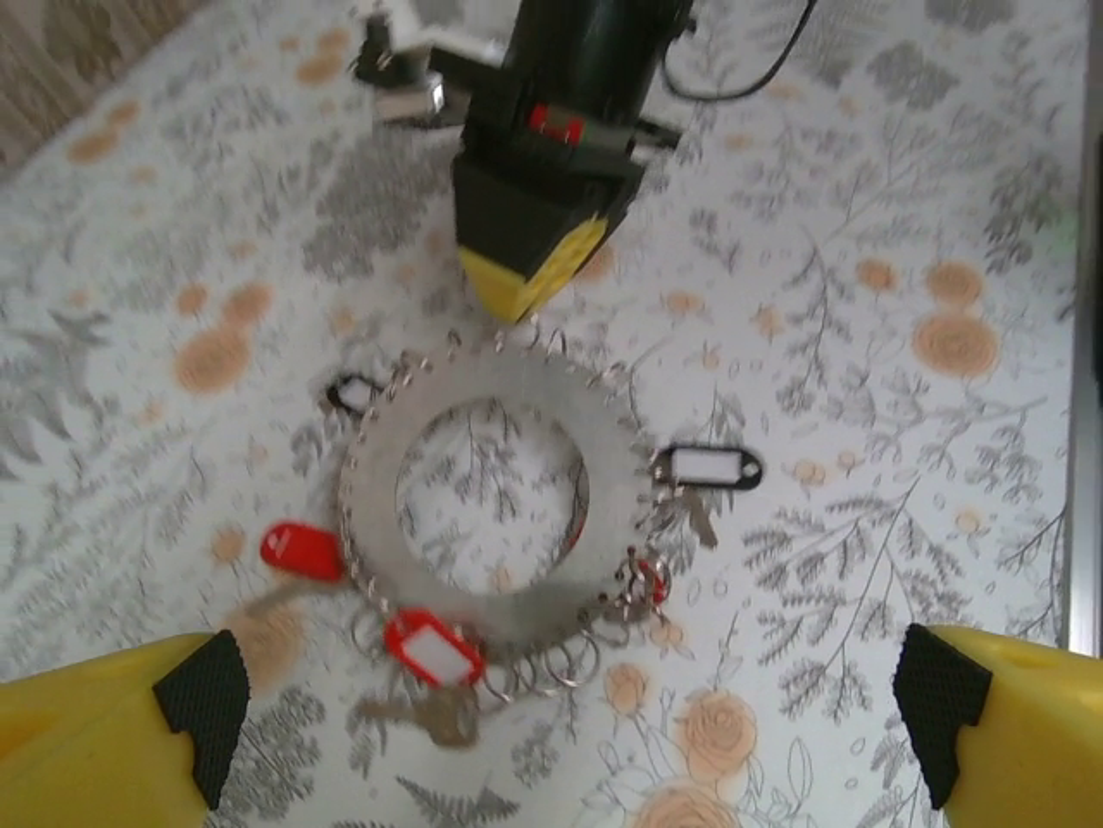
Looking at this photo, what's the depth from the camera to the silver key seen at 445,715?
10.7 inches.
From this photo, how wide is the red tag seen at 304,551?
0.8 inches.
